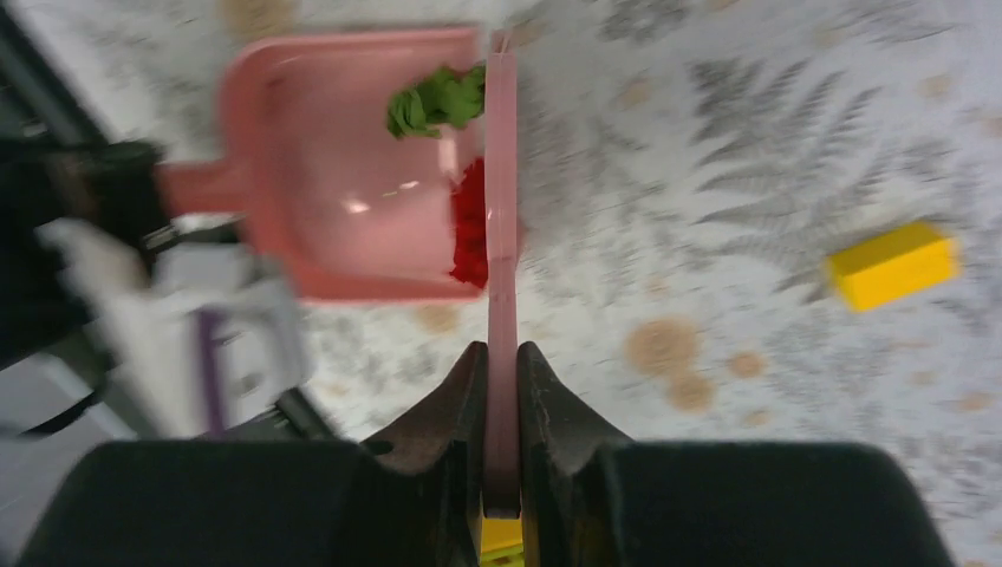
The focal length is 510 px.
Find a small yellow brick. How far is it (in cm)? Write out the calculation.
Pixel: (892, 262)
Endpoints: (880, 235), (904, 296)
Apparent size = √((904 - 880)² + (296 - 235)²) = 66 px
Actual size ≈ 3.4 cm
Depth = focal length × actual size / apparent size = 510 × 3.4 / 66 = 26.3 cm
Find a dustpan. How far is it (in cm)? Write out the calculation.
Pixel: (330, 177)
Endpoints: (321, 34), (323, 301)
Apparent size = √((323 - 321)² + (301 - 34)²) = 267 px
Actual size ≈ 14.5 cm
Depth = focal length × actual size / apparent size = 510 × 14.5 / 267 = 27.7 cm
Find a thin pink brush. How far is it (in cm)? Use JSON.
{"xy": [501, 177], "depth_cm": 14.7}
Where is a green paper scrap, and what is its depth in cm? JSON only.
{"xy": [438, 99], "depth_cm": 24.3}
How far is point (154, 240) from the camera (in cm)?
17.0
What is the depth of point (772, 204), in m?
0.273
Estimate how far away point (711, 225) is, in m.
0.280
